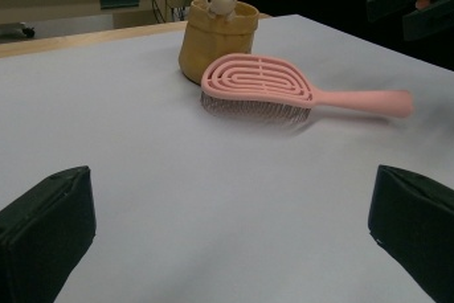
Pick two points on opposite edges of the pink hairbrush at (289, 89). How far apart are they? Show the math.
Actual size ≈ 22.2 cm
Edge pixels: (201, 80), (412, 103)
Size in pixels = √((412 − 201)² + (103 − 80)²) = 212 px
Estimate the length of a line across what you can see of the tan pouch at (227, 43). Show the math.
Actual size ≈ 7.7 cm
Edge pixels: (184, 34), (251, 49)
Size in pixels = √((251 − 184)² + (49 − 34)²) = 69 px
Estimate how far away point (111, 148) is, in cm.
23.1
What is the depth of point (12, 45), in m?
0.394
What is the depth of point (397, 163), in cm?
26.5
